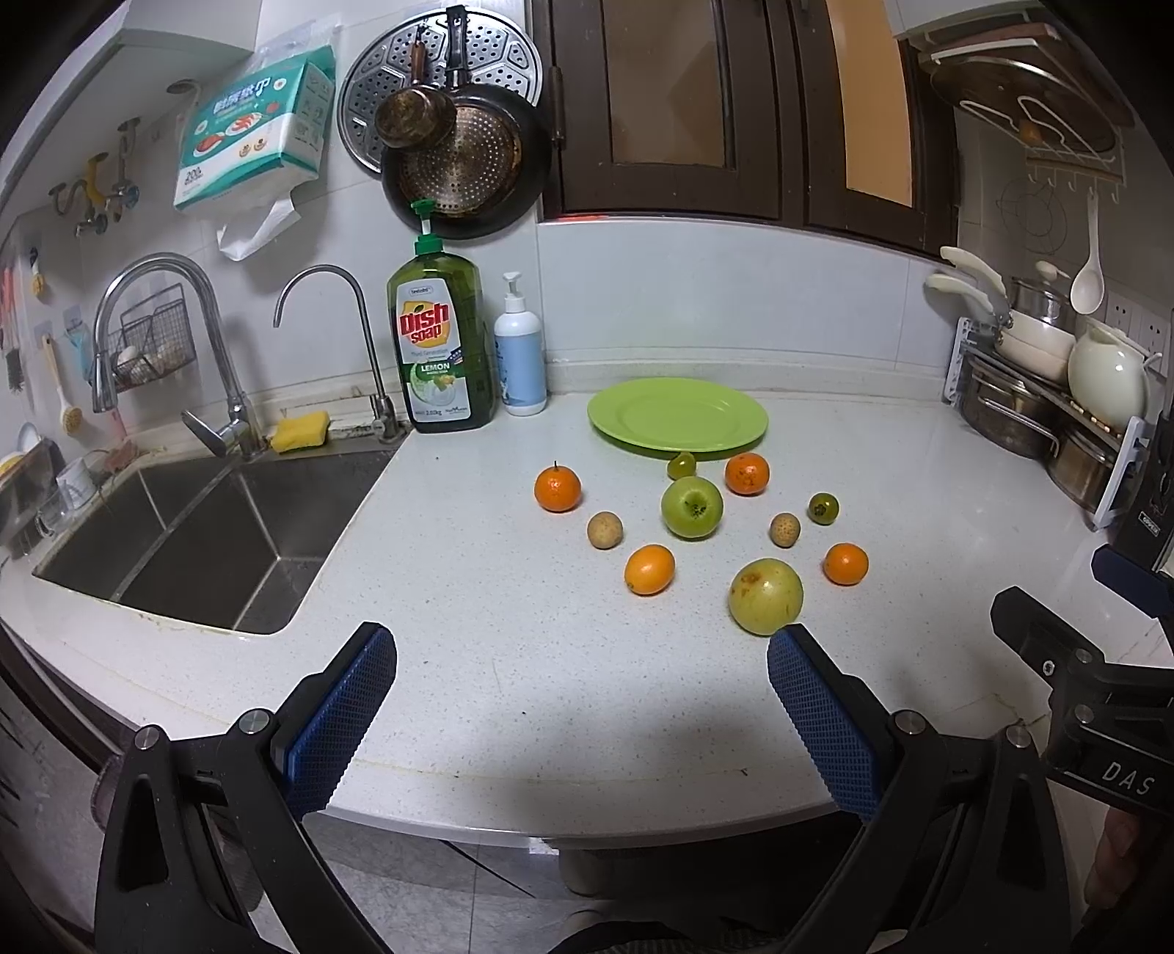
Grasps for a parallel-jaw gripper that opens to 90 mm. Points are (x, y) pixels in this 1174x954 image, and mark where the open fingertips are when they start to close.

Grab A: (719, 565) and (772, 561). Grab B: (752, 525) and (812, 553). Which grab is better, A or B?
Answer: B

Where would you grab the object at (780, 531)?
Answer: [[756, 531], [809, 545]]

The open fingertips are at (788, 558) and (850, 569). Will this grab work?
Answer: No

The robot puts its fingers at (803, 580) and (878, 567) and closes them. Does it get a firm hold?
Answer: Yes

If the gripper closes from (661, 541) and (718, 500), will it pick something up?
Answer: Yes

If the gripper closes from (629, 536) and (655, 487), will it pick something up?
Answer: No

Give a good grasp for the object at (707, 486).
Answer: [[645, 530], [736, 513]]

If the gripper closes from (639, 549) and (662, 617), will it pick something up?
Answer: Yes

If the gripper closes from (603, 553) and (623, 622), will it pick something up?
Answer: No

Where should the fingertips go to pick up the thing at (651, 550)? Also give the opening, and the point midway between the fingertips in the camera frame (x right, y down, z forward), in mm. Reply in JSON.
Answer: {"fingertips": [[612, 589], [684, 572]], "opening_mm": 55, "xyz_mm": [48, 58, 314]}

